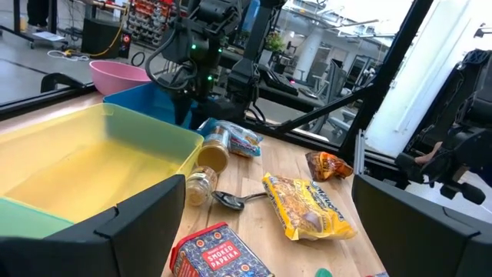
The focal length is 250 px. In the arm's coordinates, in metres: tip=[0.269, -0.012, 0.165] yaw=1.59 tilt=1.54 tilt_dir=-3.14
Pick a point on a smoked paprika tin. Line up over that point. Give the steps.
Smoked paprika tin: pixel (211, 254)
Where the gripper would land: below the image
Error right in the image ≈ -0.004 m
Error up in the image ≈ 0.086 m
Image right, in the arm's axes = (cos(yaw), sin(yaw)) = (cos(1.59), sin(1.59)) = (-0.019, 1.000)
Image up, in the arm's axes = (-sin(yaw), cos(yaw)) = (-1.000, -0.019)
Move = error right · image right + error up · image up = -0.004 · (-0.019, 1.000) + 0.086 · (-1.000, -0.019) = (-0.086, -0.006) m
Goal = tip + move = (0.269, -0.012) + (-0.086, -0.006) = (0.183, -0.018) m
Length of the move = √((-0.086)² + (-0.006)²) = 0.086 m
Lined up to begin with (within 0.02 m)? 0.086 ≥ 0.02, so no
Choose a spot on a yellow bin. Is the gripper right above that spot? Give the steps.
Yellow bin: pixel (84, 158)
Where the gripper would land: below the image
Error right in the image ≈ -0.214 m
Error up in the image ≈ 0.243 m
Image right, in the arm's axes = (cos(yaw), sin(yaw)) = (cos(1.59), sin(1.59)) = (-0.019, 1.000)
Image up, in the arm's axes = (-sin(yaw), cos(yaw)) = (-1.000, -0.019)
Move = error right · image right + error up · image up = -0.214 · (-0.019, 1.000) + 0.243 · (-1.000, -0.019) = (-0.239, -0.219) m
Goal = tip + move = (0.269, -0.012) + (-0.239, -0.219) = (0.030, -0.231) m
Length of the move = √((-0.239)² + (-0.219)²) = 0.324 m
Lined up (within 0.02 m)? 0.324 ≥ 0.02, so no
